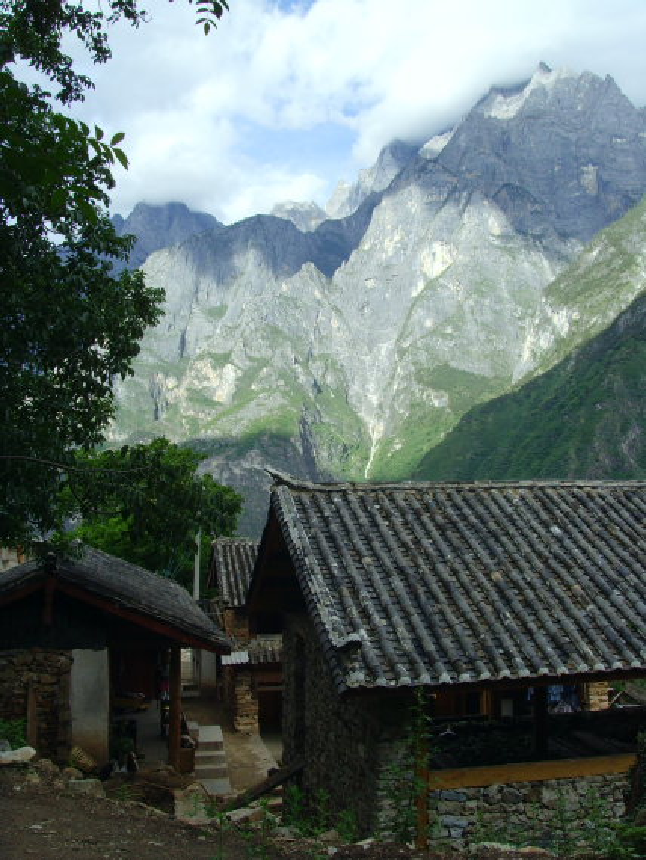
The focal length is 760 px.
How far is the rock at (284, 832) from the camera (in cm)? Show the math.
Endpoints: (271, 832), (297, 835)
Real span ≈ 29.4 cm
Span in pixels = sqrt((297 - 271)^2 + (835 - 832)^2) = 26 px
Depth = focal length * real span / span in pixels = 760 * 29.4 / 26 = 859.4 cm
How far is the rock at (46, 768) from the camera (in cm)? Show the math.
Endpoints: (33, 764), (59, 774)
Real span ≈ 35.2 cm
Span in pixels = sqrt((59 - 33)^2 + (774 - 764)^2) = 28 px
Depth = focal length * real span / span in pixels = 760 * 35.2 / 28 = 955.4 cm
